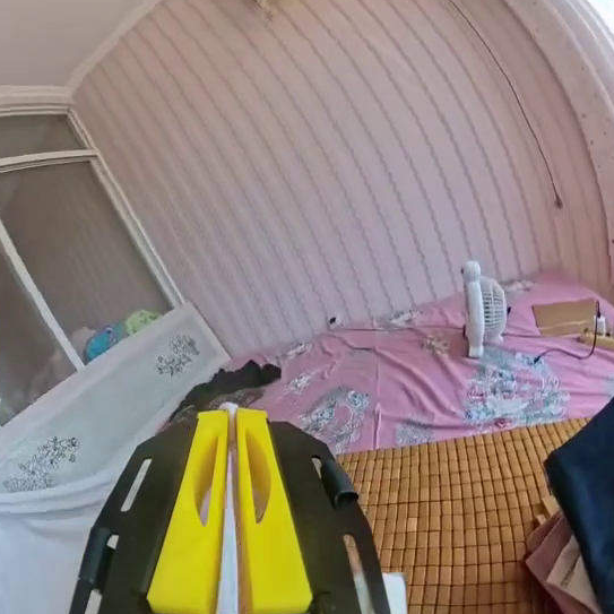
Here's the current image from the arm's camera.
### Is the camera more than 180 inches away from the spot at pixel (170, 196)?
no

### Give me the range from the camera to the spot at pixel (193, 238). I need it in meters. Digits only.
1.939

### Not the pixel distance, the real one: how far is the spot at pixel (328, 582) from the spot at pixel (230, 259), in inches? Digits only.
77.6

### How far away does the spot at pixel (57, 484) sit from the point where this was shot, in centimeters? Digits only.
82.3

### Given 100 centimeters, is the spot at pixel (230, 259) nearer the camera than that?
no

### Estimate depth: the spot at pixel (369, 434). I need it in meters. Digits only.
0.828

